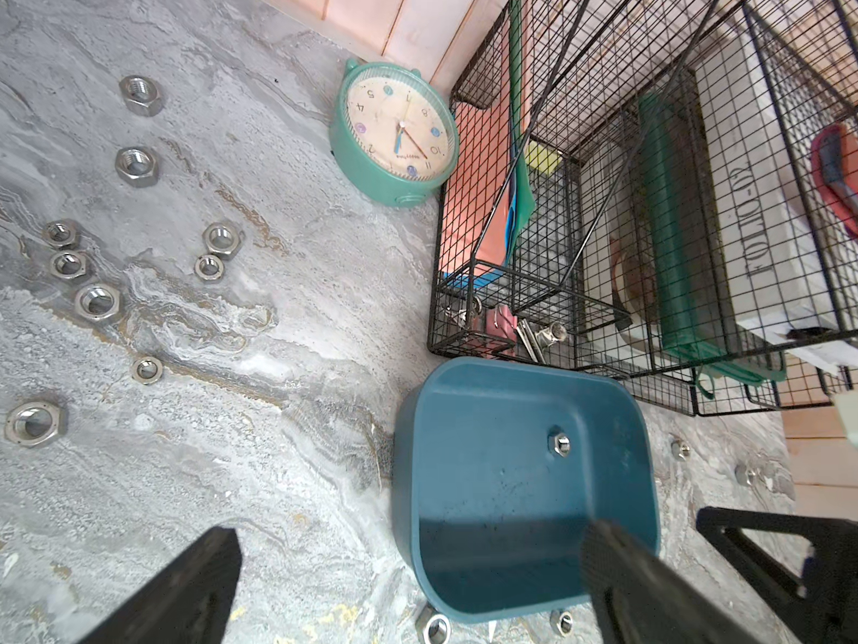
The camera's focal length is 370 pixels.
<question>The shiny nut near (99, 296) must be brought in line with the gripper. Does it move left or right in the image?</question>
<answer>right</answer>
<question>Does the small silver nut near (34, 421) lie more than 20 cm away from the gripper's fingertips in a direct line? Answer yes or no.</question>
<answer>yes</answer>
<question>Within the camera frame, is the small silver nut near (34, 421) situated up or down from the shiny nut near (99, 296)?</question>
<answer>down</answer>
